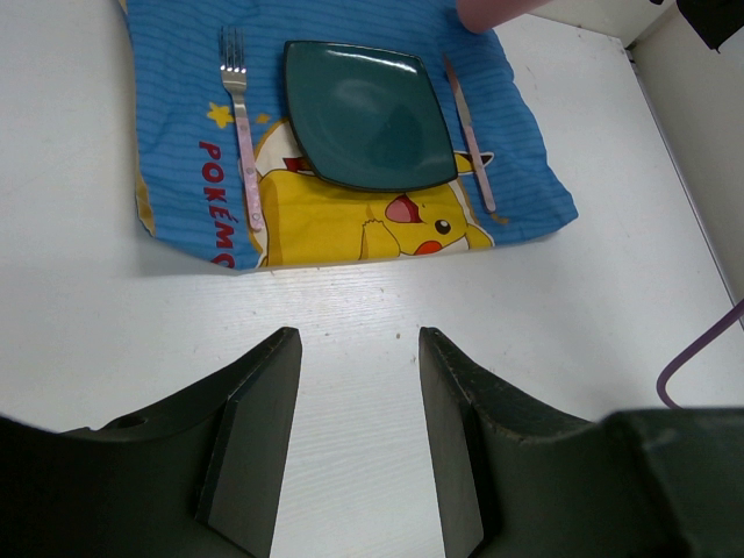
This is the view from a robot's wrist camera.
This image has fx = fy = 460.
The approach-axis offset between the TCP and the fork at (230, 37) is 393mm.
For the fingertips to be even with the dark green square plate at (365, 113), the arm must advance 362mm.
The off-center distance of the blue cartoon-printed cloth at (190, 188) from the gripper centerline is 149mm left.
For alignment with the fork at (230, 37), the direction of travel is left.
